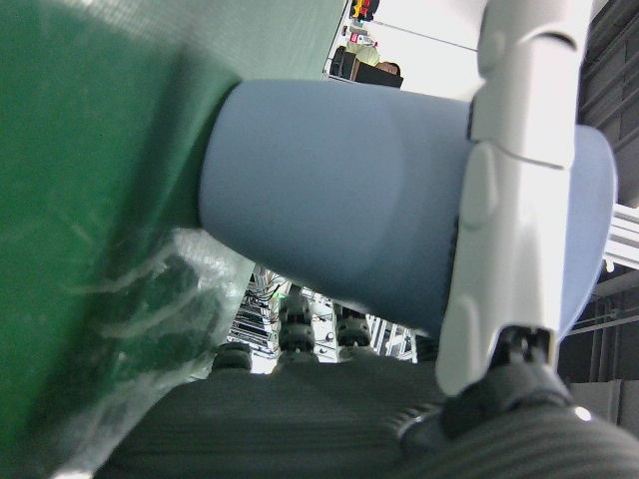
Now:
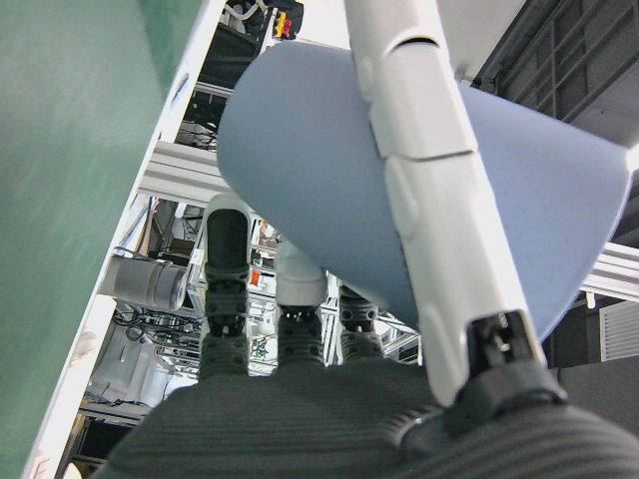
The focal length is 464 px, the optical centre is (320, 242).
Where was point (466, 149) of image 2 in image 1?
moved
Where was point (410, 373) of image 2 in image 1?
on the gripper
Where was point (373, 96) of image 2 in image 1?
moved
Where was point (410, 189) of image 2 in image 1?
moved
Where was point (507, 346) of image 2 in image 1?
on the gripper
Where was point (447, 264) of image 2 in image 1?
moved
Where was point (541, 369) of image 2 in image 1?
on the gripper
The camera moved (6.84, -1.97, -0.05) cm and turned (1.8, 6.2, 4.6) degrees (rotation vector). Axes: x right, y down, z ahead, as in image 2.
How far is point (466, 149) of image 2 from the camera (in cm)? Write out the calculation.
Match in image 1: it moved, so can't triangulate
Depth ≈ 8.3 cm
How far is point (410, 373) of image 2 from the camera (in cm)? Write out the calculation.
Match in image 1: it moves with the camera, so can't triangulate
Depth ≈ 11.1 cm
